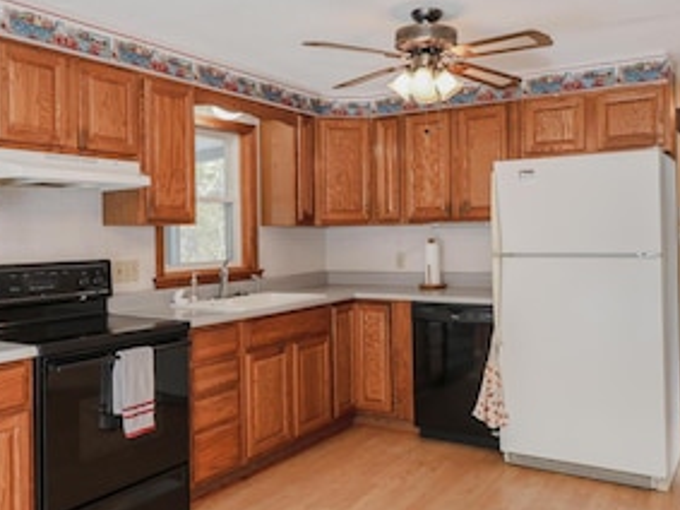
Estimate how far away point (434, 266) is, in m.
4.55
